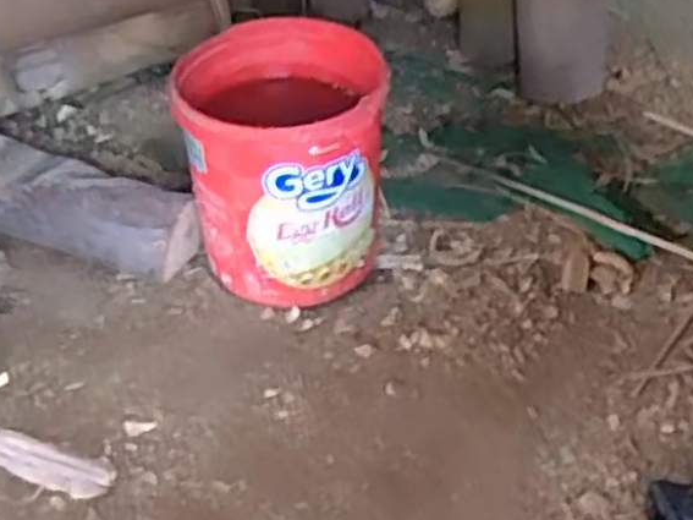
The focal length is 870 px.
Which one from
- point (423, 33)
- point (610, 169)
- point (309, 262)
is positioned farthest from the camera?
point (423, 33)

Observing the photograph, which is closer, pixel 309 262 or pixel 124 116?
pixel 309 262

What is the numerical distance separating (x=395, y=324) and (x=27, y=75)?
419 millimetres

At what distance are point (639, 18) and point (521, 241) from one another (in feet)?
1.412

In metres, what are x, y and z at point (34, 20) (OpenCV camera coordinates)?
(-0.192, -0.147, 0.522)

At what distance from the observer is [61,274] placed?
0.643m

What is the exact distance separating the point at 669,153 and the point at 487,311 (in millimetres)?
251

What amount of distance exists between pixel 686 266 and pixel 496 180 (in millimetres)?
158

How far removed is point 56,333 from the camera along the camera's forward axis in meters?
0.595

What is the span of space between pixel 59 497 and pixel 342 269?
23.3 cm

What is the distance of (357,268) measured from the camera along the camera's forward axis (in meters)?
0.639

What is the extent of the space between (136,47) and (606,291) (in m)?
0.469

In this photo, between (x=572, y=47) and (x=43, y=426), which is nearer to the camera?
(x=43, y=426)

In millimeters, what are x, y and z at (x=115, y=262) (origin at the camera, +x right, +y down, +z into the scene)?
(-168, 2, 631)

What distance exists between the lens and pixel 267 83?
0.639 m

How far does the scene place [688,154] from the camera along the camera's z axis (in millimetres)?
748

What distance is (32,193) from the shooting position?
0.633 m

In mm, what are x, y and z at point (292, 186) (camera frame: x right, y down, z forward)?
(-34, -47, 548)

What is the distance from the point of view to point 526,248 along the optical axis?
26.55 inches

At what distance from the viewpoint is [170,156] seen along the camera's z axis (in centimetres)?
74.8

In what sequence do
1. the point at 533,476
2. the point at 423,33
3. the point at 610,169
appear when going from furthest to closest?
the point at 423,33
the point at 610,169
the point at 533,476

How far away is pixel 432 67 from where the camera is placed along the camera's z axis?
0.874 m

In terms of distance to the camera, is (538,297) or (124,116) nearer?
(538,297)
